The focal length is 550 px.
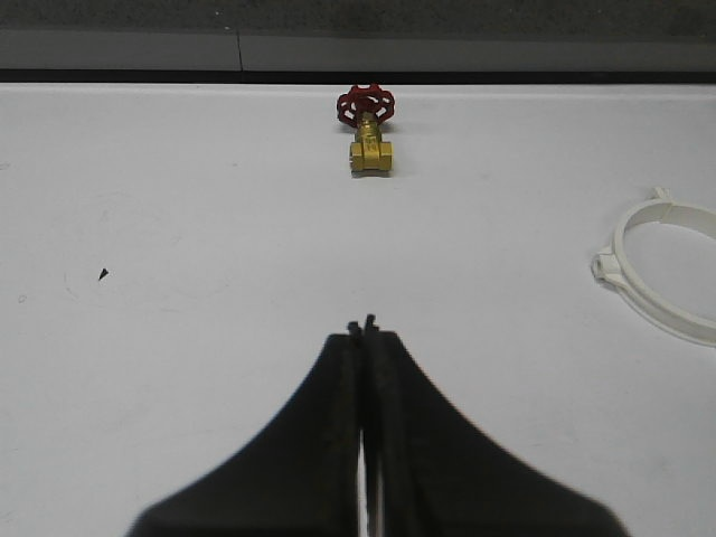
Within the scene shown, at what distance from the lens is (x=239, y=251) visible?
0.406 metres

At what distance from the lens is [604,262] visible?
0.398 metres

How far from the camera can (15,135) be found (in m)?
0.474

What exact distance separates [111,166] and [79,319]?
14.9 cm

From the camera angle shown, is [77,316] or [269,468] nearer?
[269,468]

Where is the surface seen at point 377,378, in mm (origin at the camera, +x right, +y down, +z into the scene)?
(3, 25, 100)

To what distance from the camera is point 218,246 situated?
0.407 metres

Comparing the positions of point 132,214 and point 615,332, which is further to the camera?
point 132,214

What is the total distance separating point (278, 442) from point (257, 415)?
266 mm

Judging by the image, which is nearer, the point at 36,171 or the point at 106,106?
the point at 36,171

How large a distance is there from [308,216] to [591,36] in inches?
12.74

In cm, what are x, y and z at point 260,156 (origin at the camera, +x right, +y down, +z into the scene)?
(-8.5, -7.6, 47.3)

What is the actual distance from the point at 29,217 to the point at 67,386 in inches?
6.00

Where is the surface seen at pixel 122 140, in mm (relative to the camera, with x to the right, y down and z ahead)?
(-204, -89, 477)

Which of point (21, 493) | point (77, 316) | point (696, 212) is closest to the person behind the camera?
point (21, 493)

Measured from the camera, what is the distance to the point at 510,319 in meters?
0.379

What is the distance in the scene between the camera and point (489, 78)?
0.561 metres

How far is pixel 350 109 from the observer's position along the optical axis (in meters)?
0.489

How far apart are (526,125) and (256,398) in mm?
353

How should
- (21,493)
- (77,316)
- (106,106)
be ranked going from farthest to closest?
1. (106,106)
2. (77,316)
3. (21,493)

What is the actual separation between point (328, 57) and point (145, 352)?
0.326m

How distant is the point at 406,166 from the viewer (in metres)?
0.476

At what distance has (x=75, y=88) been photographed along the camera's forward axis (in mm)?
520
